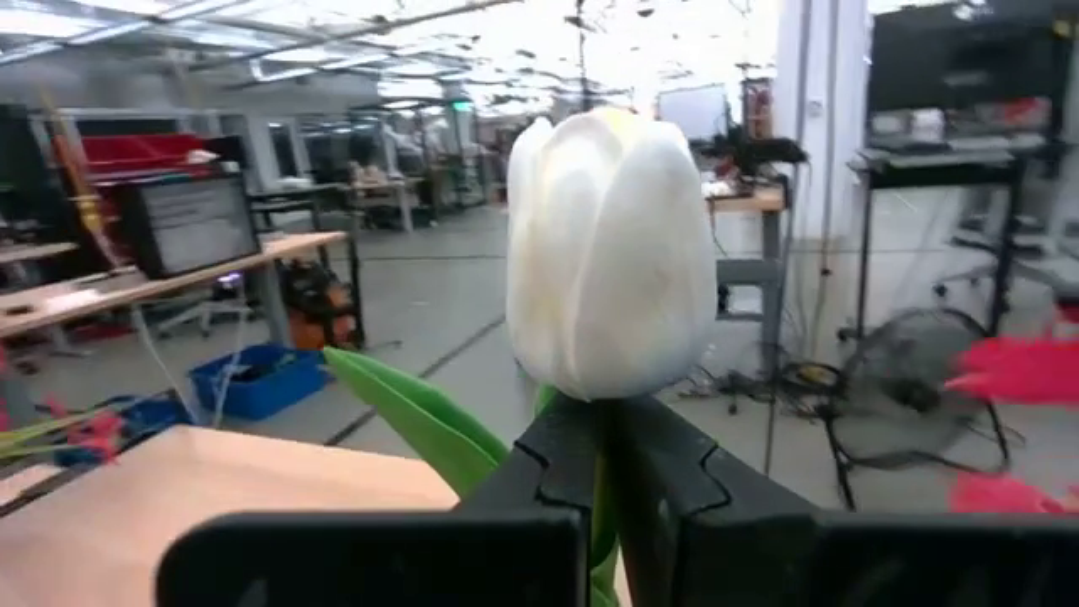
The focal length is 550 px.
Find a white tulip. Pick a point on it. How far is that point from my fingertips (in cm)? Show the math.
Where the fingertips would meet: pixel (595, 399), depth ≈ 10.9 cm
White tulip: pixel (612, 262), depth ≈ 8.6 cm
Ahead = object depth - fingertip depth = 8.6 - 10.9 = -2.3 cm
Right of the fingertips ≈ 0.0 cm
Down from the fingertips ≈ -2.6 cm
Distance = sqrt(ahead^2 + right^2 + down^2) = sqrt((-2.3)^2 + 0.0^2 + (-2.6)^2) = 3.5 cm
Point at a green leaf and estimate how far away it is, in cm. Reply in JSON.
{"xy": [440, 430], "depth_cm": 11.2}
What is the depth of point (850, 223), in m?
3.343
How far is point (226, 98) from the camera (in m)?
4.889
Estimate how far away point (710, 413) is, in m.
2.305
